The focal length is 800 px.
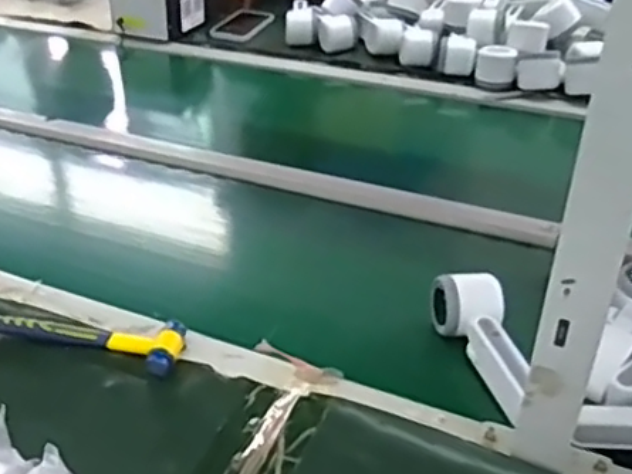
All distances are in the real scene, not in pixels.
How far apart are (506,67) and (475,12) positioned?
4.68 inches

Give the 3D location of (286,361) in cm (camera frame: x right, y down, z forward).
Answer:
(-2.8, 11.4, 73.4)

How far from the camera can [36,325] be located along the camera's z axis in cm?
74.4

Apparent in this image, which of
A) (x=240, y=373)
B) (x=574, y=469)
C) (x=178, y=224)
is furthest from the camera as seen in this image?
(x=178, y=224)

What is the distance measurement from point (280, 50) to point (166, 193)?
145.7 cm

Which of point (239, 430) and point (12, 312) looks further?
point (12, 312)

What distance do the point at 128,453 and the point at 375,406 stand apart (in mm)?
212

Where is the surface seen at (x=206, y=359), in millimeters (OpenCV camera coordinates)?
(-102, 114, 731)

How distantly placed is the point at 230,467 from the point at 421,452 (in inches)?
5.94

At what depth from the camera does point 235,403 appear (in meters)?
0.69

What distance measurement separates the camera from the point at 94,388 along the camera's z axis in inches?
27.43

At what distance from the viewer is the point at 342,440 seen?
644 mm

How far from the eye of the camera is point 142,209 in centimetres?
287.4

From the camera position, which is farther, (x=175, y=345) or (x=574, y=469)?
(x=175, y=345)

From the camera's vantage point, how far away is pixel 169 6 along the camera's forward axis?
4.514 feet

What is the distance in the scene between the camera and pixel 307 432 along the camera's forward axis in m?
0.65

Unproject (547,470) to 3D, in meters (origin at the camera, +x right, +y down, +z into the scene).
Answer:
(0.177, 0.181, 0.637)

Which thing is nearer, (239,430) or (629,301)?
(239,430)

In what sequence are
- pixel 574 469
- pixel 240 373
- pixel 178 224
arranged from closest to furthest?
pixel 574 469
pixel 240 373
pixel 178 224

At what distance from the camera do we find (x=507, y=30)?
1.30 metres

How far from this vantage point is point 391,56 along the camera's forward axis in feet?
4.34

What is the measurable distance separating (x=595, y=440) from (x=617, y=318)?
0.500 ft

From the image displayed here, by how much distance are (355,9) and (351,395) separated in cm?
88.5
